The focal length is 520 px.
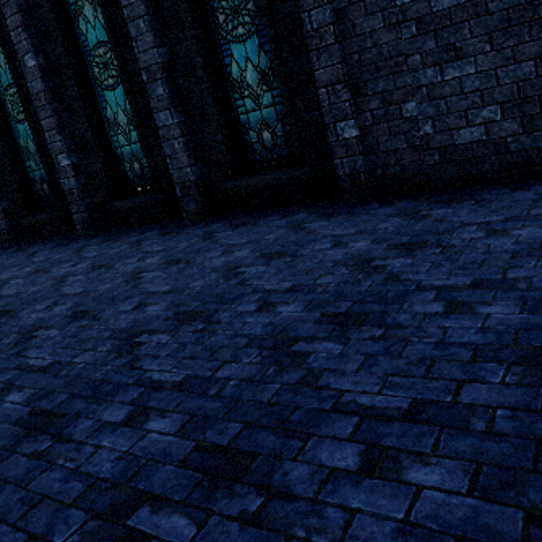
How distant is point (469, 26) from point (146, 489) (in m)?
5.70

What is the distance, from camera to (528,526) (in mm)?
1835

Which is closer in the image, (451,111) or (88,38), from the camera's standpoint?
(451,111)

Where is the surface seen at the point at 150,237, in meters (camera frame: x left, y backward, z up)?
(2.02, -8.51, 0.58)

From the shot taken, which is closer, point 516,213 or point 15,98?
point 516,213

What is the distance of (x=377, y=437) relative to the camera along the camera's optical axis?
7.99 ft

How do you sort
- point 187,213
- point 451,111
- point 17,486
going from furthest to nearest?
point 187,213 > point 451,111 > point 17,486

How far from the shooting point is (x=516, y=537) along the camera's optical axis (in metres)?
1.81

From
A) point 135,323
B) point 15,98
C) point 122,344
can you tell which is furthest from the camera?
point 15,98

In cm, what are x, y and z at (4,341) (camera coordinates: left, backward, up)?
(267, -512, -69)

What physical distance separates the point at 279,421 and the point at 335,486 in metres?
0.57

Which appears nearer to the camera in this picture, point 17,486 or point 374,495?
point 374,495

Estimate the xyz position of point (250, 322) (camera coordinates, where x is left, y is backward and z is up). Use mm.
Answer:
(165, -4055, -378)

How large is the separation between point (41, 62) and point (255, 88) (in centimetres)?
461

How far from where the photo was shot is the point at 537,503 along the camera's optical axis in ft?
6.26

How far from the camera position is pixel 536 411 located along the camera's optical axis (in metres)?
2.35

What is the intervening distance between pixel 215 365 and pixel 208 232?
14.5 ft

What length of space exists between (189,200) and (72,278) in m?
2.49

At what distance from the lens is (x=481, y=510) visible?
1938 millimetres

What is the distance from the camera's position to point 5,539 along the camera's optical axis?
93.4 inches

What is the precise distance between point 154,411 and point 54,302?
3.52 metres

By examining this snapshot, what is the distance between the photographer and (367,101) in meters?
6.62

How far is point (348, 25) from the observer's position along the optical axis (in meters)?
6.36
